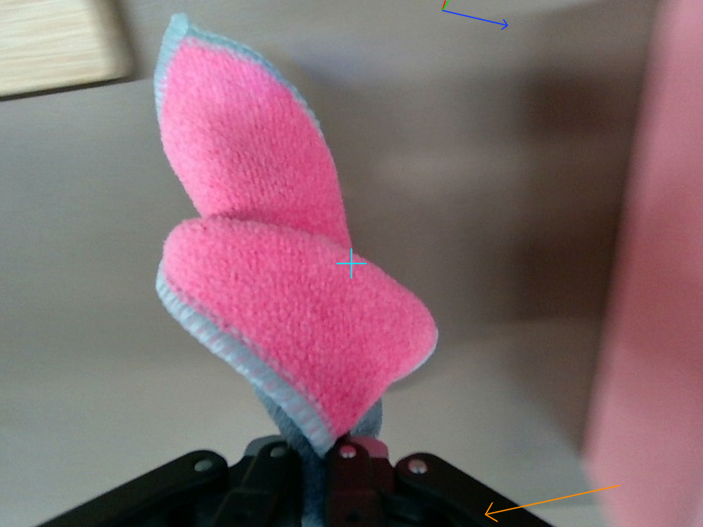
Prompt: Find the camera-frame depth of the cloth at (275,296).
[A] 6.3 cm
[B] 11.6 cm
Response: [B] 11.6 cm

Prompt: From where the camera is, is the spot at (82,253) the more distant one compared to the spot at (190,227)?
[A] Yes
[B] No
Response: [A] Yes

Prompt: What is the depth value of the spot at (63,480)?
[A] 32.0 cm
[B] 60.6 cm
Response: [A] 32.0 cm

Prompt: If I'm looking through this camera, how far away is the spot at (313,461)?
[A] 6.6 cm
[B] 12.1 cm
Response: [B] 12.1 cm

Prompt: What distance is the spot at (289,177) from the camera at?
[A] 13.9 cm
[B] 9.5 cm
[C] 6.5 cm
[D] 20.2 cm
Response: [A] 13.9 cm

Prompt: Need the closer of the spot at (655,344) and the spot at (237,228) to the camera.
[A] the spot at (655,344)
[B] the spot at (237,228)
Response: [B] the spot at (237,228)

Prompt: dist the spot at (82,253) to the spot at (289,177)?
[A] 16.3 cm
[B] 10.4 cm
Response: [A] 16.3 cm

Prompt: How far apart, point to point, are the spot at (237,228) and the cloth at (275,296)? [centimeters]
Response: 2.4 cm

